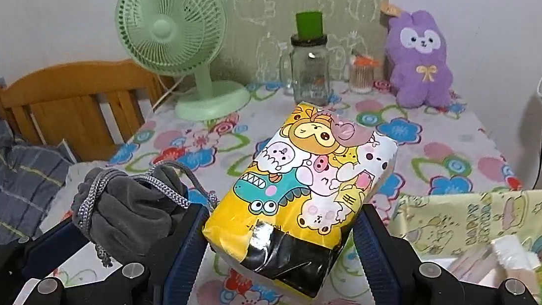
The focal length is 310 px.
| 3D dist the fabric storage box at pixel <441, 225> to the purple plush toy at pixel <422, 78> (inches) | 14.9 |
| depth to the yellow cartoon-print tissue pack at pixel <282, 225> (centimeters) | 10.3 |
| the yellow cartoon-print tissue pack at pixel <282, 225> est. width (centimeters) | 4.5 |
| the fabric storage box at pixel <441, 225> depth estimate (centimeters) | 24.6 |
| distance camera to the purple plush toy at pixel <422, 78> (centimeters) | 54.6 |
